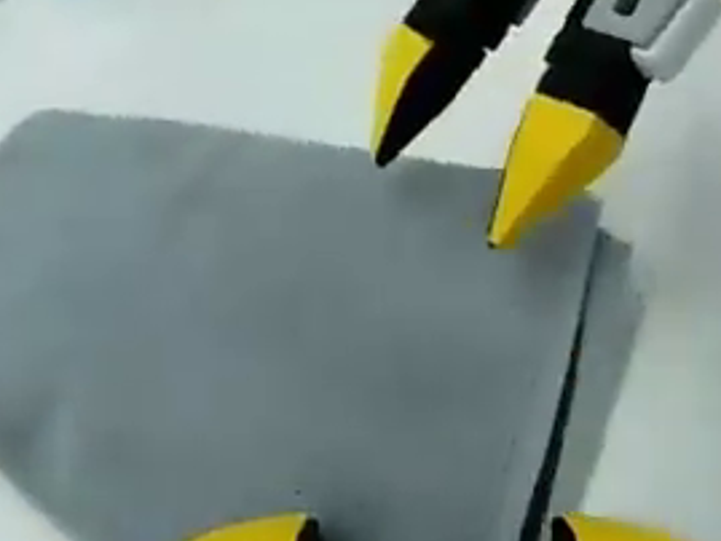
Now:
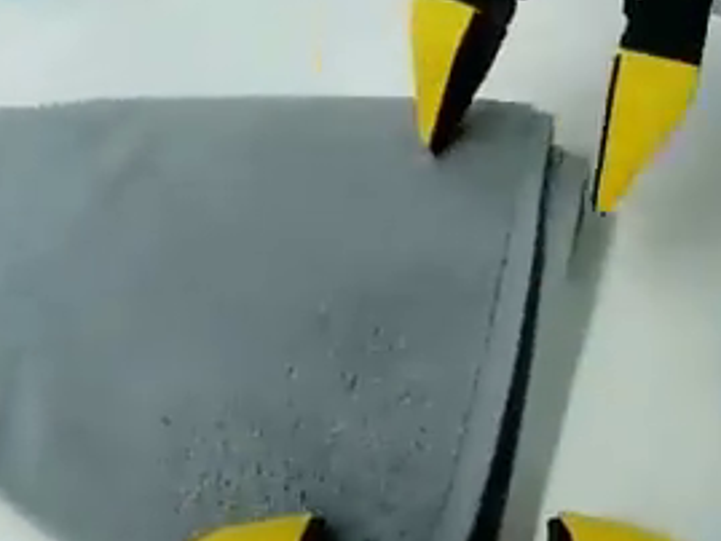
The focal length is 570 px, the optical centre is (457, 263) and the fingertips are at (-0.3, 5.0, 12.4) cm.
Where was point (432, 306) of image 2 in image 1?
[481, 364]
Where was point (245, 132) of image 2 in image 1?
[295, 170]
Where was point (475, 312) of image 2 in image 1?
[516, 374]
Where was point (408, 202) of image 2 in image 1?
[462, 267]
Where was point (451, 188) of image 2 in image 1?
[504, 260]
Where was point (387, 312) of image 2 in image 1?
[438, 365]
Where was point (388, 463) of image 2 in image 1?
[425, 499]
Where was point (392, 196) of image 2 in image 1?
[447, 259]
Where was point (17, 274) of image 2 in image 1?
[52, 277]
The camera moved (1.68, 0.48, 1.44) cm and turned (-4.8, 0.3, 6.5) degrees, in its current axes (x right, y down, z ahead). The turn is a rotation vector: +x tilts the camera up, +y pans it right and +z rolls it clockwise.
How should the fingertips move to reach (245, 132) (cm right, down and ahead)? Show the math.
Match in image 1: (295, 170)
Lens distortion: too large to triangulate
Depth ≈ 21.1 cm
Right of the camera ≈ -8.4 cm
Down from the camera ≈ -5.2 cm
From the fingertips = (right, down, depth) - fingertips = (-8.4, -5.2, 21.1) - (-0.3, 5.0, 12.4) = (-8.1, -10.2, 8.7) cm
Between the fingers? no
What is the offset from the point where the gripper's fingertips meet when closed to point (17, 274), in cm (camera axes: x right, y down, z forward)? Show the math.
Match in image 1: (52, 277)
Lens distortion: too large to triangulate
Depth ≈ 17.9 cm
Right of the camera ≈ -17.7 cm
Down from the camera ≈ 0.5 cm
From the fingertips = (right, down, depth) - fingertips = (-17.7, 0.5, 17.9) - (-0.3, 5.0, 12.4) = (-17.4, -4.5, 5.5) cm
Between the fingers? no
